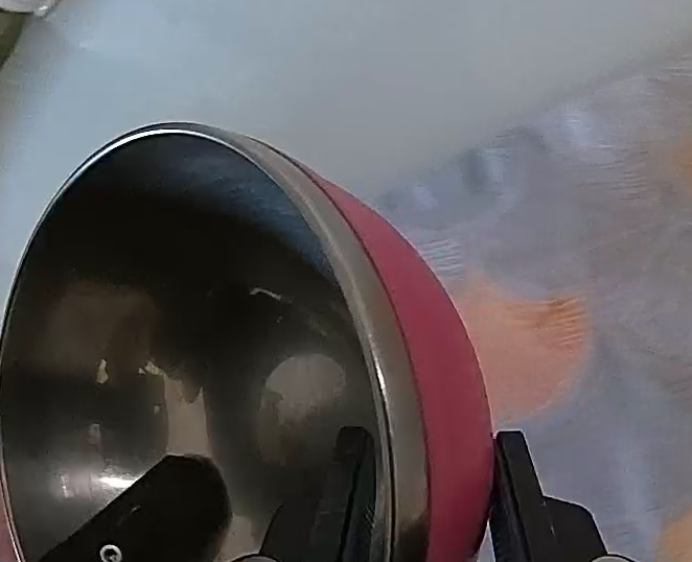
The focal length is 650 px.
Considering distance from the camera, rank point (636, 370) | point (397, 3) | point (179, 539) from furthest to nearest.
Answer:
1. point (397, 3)
2. point (636, 370)
3. point (179, 539)

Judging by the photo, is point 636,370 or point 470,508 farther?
point 636,370

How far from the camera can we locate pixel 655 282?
15.8cm

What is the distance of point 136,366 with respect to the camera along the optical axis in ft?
0.51

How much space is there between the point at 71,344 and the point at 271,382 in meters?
0.05

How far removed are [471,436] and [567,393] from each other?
80 mm

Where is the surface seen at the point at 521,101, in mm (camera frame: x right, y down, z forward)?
(57, -59, 201)

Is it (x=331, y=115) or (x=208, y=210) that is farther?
(x=331, y=115)

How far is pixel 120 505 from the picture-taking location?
127 millimetres

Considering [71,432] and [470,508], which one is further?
[71,432]

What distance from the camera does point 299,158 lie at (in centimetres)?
26.0

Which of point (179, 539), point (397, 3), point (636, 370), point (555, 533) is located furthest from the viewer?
point (397, 3)

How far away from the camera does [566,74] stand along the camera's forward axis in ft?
0.63

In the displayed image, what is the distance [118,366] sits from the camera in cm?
15.4

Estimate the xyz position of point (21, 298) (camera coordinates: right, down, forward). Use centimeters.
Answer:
(-7.9, 0.4, 14.3)

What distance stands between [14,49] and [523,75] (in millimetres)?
630

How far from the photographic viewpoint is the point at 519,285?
18.4cm

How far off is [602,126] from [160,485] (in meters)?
0.16

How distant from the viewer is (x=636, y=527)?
5.69 inches

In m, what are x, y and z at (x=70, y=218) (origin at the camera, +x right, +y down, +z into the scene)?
(-0.063, -0.014, 0.137)

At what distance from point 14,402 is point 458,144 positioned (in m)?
0.16

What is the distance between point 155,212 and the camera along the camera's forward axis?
143 mm
